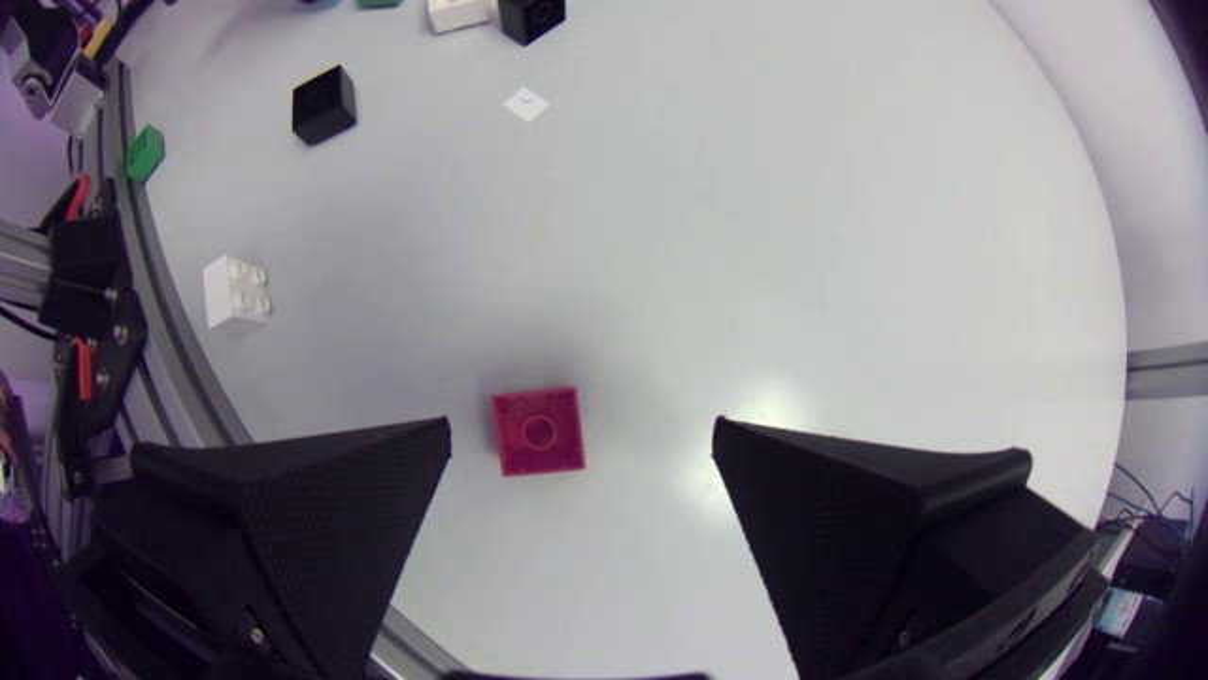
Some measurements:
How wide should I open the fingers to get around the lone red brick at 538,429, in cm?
Roughly 3.2 centimetres.

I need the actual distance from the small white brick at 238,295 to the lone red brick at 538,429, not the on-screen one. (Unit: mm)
Roughly 154 millimetres.

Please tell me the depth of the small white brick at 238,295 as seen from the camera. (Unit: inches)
Roughly 6.0 inches.

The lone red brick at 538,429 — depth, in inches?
Roughly 6.4 inches.

